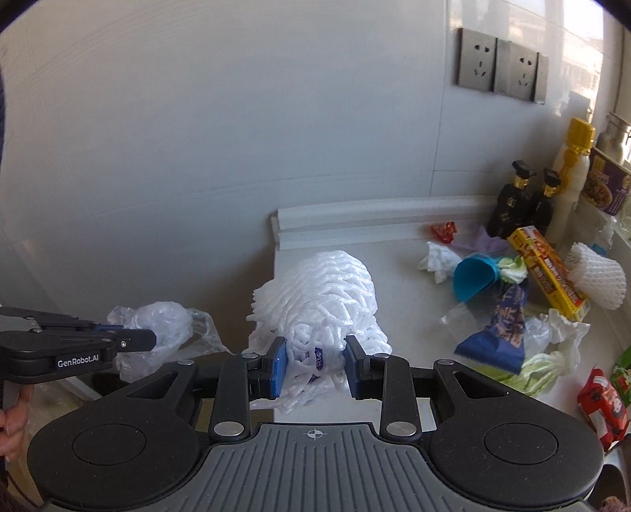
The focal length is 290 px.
The range from the camera to the spot at pixel [236, 371] is 0.081 m.
The estimated distance from the spot at pixel [547, 193] to the spot at pixel [508, 296] is 0.233 m.
Relative to the camera, the spot at pixel [547, 193] sits at a depth of 0.354 m.
Between the spot at pixel [519, 438] and the spot at pixel [339, 29], the object deeper in the scene is the spot at pixel [339, 29].
